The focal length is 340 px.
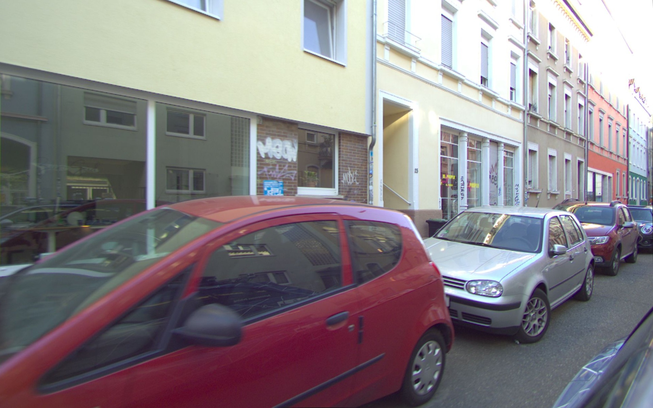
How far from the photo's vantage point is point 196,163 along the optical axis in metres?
9.46

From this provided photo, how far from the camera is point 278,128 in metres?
6.27

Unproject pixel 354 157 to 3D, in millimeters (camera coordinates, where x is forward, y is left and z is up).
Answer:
(7588, -739, 920)

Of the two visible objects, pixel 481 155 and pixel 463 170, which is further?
pixel 481 155

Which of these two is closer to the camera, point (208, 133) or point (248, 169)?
point (248, 169)

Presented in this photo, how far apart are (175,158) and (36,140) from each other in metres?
3.27

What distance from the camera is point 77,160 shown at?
8851mm

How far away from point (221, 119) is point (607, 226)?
888cm

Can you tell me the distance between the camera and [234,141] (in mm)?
6716

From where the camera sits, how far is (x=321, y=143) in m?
9.06

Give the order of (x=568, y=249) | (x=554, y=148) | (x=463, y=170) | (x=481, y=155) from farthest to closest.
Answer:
(x=554, y=148), (x=481, y=155), (x=463, y=170), (x=568, y=249)

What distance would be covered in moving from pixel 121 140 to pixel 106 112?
2746mm

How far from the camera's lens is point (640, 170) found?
106ft

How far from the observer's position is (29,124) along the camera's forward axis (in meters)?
8.13

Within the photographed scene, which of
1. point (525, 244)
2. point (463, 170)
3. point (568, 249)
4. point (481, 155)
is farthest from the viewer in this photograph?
point (481, 155)

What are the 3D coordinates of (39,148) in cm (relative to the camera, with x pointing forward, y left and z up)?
(837, 700, 122)

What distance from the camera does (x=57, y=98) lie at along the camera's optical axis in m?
6.05

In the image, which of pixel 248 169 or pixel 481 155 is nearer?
pixel 248 169

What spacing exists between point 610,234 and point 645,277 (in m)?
0.97

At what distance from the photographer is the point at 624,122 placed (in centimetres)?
2708

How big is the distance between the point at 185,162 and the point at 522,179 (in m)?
12.9

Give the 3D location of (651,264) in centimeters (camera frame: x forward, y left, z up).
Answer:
(842, -821, -153)

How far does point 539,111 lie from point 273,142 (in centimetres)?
1380
